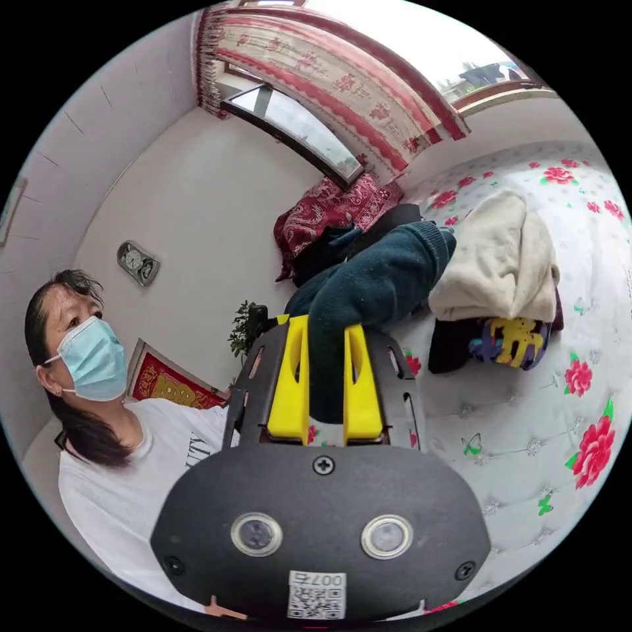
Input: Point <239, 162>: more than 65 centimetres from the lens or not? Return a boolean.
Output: true
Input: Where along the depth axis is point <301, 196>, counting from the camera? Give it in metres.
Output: I'd say 1.677 metres.
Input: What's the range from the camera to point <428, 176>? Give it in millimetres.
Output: Looks like 1110 millimetres.
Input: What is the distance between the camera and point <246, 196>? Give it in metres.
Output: Maybe 1.526 metres.
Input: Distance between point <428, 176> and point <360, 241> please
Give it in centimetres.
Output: About 129.6 centimetres, straight-line.
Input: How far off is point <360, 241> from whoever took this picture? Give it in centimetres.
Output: It's about 65.4 centimetres away.
